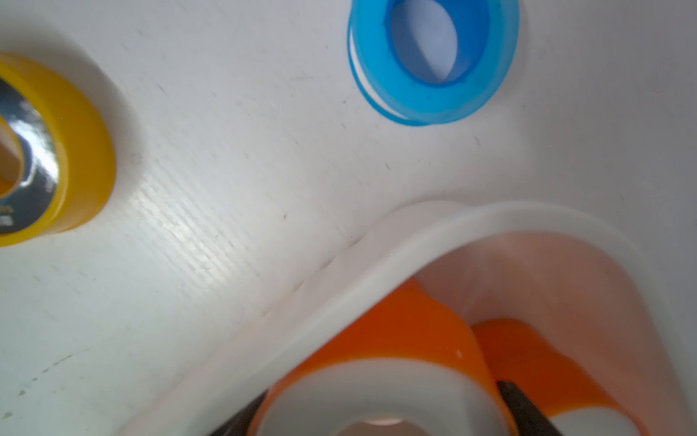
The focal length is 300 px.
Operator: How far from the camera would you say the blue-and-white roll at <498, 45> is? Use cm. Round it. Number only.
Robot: 9
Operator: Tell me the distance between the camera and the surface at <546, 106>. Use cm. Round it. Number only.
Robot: 12
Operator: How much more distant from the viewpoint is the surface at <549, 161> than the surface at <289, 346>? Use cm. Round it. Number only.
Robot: 6
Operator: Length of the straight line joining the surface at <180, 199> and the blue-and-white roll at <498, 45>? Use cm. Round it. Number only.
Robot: 12
